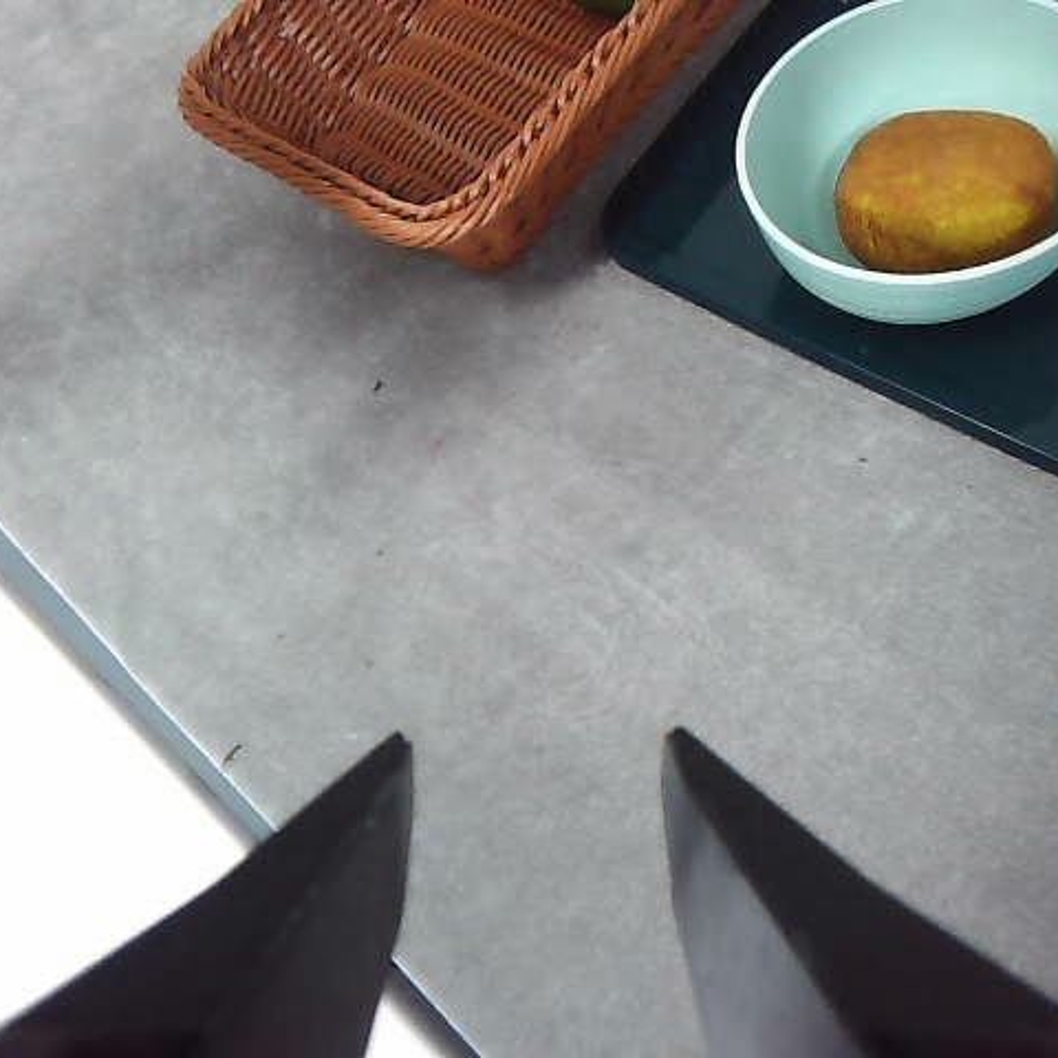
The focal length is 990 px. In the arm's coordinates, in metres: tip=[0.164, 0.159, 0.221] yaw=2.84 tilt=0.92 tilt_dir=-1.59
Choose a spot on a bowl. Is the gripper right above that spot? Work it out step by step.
Bowl: pixel (783, 197)
Going straight down, the gripper lands at: (766, 940)
Offset right in the image ≈ 0.037 m
Offset up in the image ≈ 0.238 m
Image right, in the arm's axes = (cos(yaw), sin(yaw)) = (cos(2.84), sin(2.84)) = (-0.955, 0.297)
Image up, in the arm's axes = (-sin(yaw), cos(yaw)) = (-0.297, -0.955)
Move = offset right * image right + offset up * image up = 0.037 * (-0.955, 0.297) + 0.238 * (-0.297, -0.955) = (-0.106, -0.216) m
Target = tip + move = (0.164, 0.159) + (-0.106, -0.216) = (0.058, -0.057) m
Distance to move = sqrt((-0.106)^2 + (-0.216)^2) = 0.241 m
Lined up (within 0.02 m)? 0.241 >= 0.02, so no
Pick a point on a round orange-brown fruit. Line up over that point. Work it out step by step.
Round orange-brown fruit: pixel (946, 188)
Going straight down, the gripper lands at: (766, 940)
Offset right in the image ≈ 0.088 m
Offset up in the image ≈ 0.217 m
Image right, in the arm's axes = (cos(yaw), sin(yaw)) = (cos(2.84), sin(2.84)) = (-0.955, 0.297)
Image up, in the arm's axes = (-sin(yaw), cos(yaw)) = (-0.297, -0.955)
Move = offset right * image right + offset up * image up = 0.088 * (-0.955, 0.297) + 0.217 * (-0.297, -0.955) = (-0.148, -0.181) m
Target = tip + move = (0.164, 0.159) + (-0.148, -0.181) = (0.016, -0.022) m
Distance to move = sqrt((-0.148)^2 + (-0.181)^2) = 0.234 m
Lined up to begin with (within 0.02 m)? 0.234 >= 0.02, so no
